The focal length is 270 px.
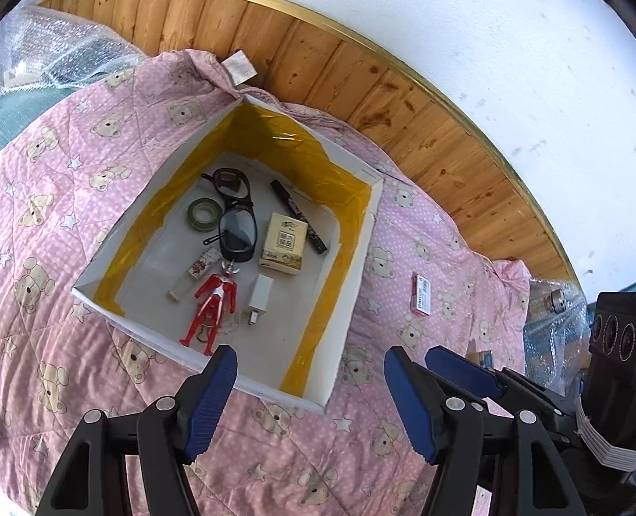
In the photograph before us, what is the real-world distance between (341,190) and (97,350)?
15.35 inches

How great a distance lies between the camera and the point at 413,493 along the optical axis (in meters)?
0.300

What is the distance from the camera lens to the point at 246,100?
304mm

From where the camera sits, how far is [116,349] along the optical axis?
22.3cm

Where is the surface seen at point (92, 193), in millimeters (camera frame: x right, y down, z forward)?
(-298, -95, 259)

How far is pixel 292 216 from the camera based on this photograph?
400 mm

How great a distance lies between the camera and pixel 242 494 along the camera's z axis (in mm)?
211

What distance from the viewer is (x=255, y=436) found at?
0.254 metres

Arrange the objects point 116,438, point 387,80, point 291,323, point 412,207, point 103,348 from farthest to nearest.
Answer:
point 412,207 > point 387,80 > point 291,323 > point 103,348 > point 116,438

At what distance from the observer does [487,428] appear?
6.2 centimetres

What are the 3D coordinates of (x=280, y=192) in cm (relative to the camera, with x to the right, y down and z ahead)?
(-5.6, -10.0, 40.0)

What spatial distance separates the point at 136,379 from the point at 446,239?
2.019 ft

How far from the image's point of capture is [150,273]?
0.886ft

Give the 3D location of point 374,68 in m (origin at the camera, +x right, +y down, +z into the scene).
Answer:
(0.098, -0.327, 0.371)

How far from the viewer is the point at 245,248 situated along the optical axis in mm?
335

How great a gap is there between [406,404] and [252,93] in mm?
521

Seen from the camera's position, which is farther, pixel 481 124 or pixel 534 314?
pixel 534 314

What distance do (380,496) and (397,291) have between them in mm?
342

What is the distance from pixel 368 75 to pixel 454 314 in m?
0.488

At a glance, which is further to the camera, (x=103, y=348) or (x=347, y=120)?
(x=347, y=120)

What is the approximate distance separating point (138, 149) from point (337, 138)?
1.164ft

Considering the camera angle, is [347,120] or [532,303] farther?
[532,303]

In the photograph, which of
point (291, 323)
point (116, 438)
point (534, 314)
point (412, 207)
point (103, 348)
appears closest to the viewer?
point (116, 438)
